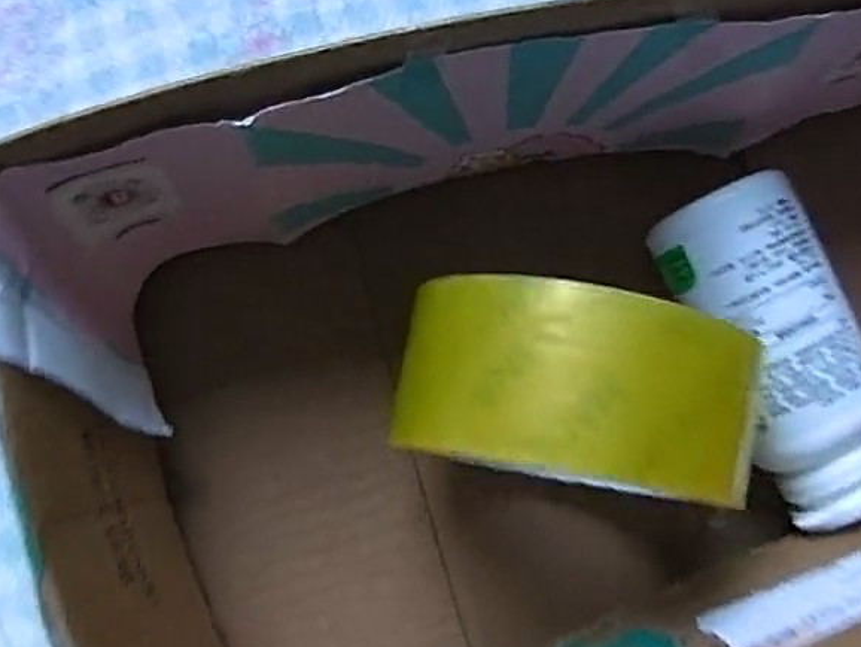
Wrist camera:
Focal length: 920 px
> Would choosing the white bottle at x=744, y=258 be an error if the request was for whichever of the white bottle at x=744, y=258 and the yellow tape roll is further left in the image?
yes
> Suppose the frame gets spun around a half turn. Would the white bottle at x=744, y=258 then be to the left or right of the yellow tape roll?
left
